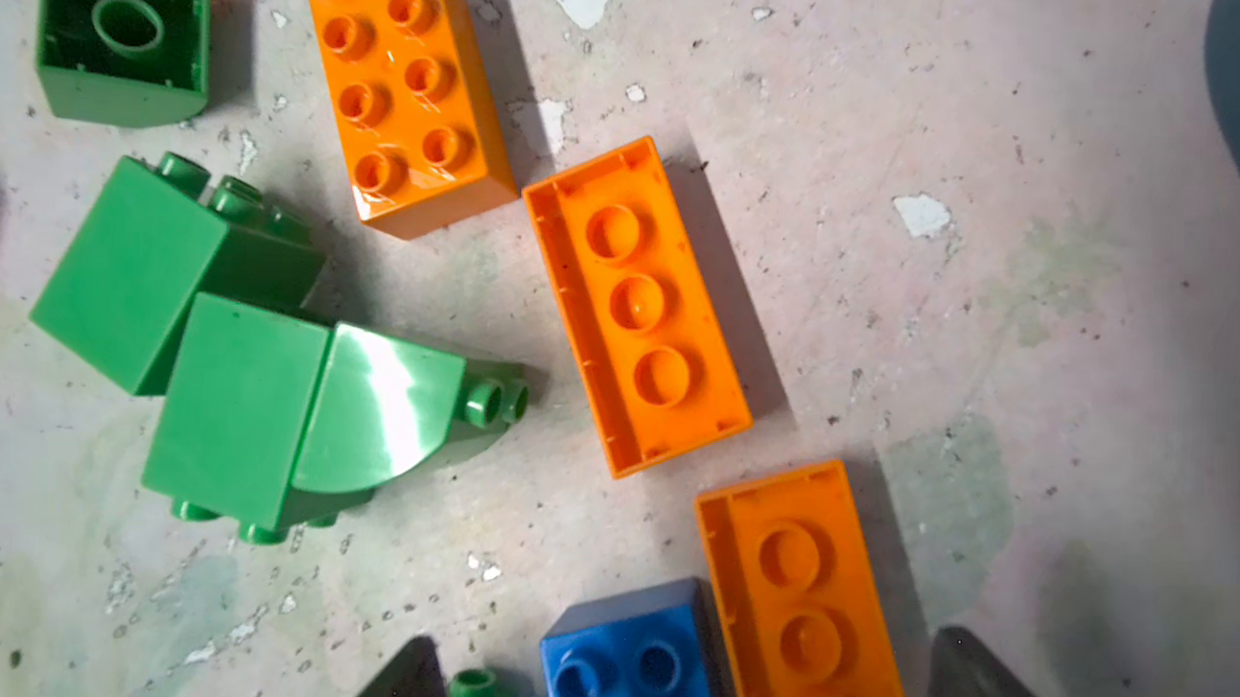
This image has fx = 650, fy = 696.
Drag the orange plate at 389,12 horizontally toward the nearest side edge of the frame. Which of its sides is at the front, right or left?
left
If you swept your eyes down from the top edge of the picture, which of the orange brick at 645,336 or the blue brick at 633,695 would you come to first?
the orange brick
With y growing downward, would a filter keeping objects whose y is smaller than the y of the orange brick at 645,336 keep the blue brick at 633,695?
no
